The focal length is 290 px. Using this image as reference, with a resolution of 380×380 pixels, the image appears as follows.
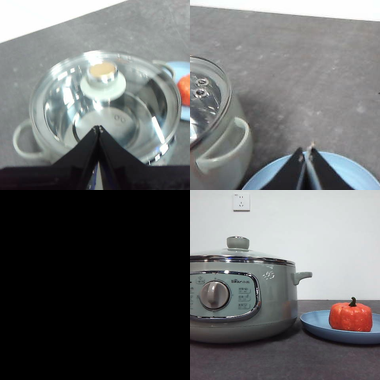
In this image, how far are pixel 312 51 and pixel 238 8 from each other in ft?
1.212

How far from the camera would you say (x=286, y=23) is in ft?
2.636

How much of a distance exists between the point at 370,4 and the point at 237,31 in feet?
1.183

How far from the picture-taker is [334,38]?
708mm

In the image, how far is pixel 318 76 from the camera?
601 mm

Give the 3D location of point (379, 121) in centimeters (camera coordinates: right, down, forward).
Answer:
(16.0, 4.5, 47.9)

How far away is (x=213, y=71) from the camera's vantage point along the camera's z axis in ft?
1.376

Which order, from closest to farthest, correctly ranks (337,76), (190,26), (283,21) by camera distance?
1. (337,76)
2. (283,21)
3. (190,26)

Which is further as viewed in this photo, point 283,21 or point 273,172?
point 283,21

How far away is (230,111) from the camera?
361 millimetres

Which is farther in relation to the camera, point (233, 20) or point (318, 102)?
point (233, 20)

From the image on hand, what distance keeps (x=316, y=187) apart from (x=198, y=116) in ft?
1.328

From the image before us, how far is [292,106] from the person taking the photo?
1.767 feet

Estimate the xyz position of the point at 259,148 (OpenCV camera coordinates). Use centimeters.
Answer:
(-4.1, 8.7, 47.5)

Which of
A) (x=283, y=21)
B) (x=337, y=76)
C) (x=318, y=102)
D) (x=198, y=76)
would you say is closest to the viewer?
(x=198, y=76)

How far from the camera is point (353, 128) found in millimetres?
477

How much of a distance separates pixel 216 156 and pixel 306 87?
0.942 feet

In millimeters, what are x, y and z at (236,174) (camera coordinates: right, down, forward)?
(-62, 102, 375)

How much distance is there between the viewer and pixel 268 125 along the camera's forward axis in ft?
1.676

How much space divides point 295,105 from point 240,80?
15.1 centimetres

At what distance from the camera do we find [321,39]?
714 mm

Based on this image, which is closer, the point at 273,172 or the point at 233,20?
the point at 273,172

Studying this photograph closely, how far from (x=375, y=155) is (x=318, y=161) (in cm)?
34.6
